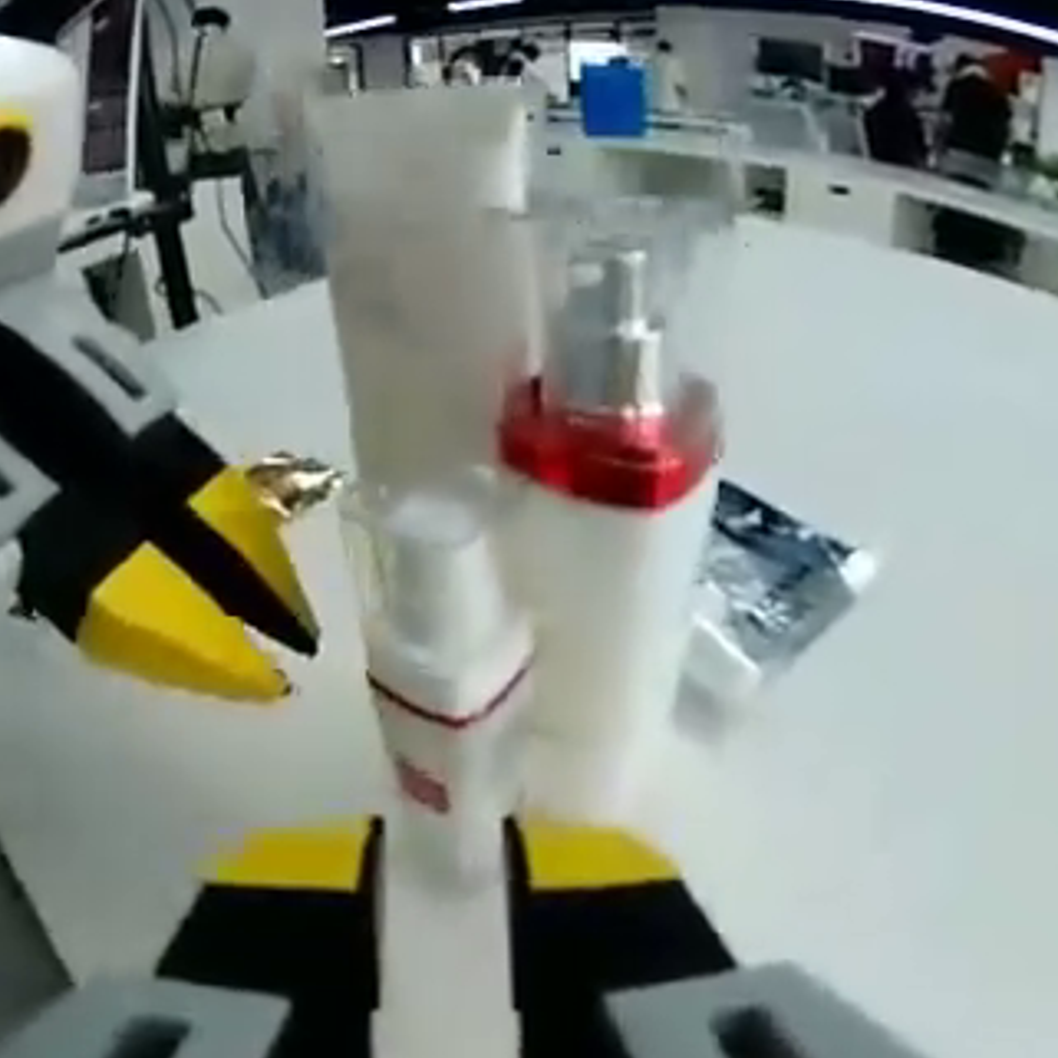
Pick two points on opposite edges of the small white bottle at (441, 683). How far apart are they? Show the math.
Real size ≈ 3.1 cm
Endpoints: (374, 693), (527, 671)
Size in the image = √((527 - 374)² + (693 - 671)²) = 155 px
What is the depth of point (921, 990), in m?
0.118
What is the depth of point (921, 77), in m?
2.985
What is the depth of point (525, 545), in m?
0.131
